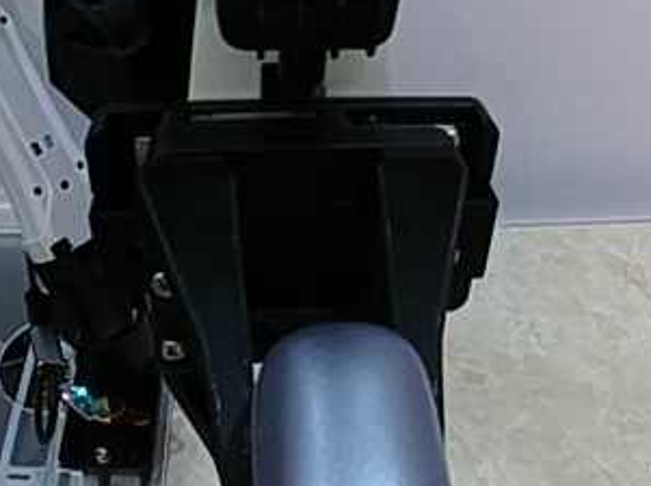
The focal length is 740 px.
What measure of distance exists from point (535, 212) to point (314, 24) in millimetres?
671

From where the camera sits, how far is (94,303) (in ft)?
1.510

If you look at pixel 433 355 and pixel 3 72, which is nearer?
pixel 433 355

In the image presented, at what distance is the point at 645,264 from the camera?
670 mm

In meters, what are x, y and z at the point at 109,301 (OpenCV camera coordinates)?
(-0.140, 0.039, 0.464)

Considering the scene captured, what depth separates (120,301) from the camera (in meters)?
0.469

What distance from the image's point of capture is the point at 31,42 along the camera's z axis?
12.39 inches

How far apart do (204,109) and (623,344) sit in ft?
1.726

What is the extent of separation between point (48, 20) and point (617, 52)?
0.533 m

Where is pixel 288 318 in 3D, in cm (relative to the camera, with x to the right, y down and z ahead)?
(-0.9, 1.9, 18.9)

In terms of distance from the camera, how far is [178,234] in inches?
5.67

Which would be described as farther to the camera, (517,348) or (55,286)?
(517,348)

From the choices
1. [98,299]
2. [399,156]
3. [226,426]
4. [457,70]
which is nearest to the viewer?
[226,426]

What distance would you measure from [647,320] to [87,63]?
0.534m

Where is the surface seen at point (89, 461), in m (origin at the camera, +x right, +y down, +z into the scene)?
(-0.169, 0.158, 0.497)

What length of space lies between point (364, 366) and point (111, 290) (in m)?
0.393

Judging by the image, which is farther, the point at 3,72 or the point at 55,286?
the point at 55,286

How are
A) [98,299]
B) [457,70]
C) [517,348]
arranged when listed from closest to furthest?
1. [98,299]
2. [517,348]
3. [457,70]

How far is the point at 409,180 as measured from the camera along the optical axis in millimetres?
156

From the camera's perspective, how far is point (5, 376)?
0.559 meters

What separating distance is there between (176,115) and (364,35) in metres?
0.056

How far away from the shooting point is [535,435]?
1.752ft

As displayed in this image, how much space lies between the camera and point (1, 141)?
0.430 metres
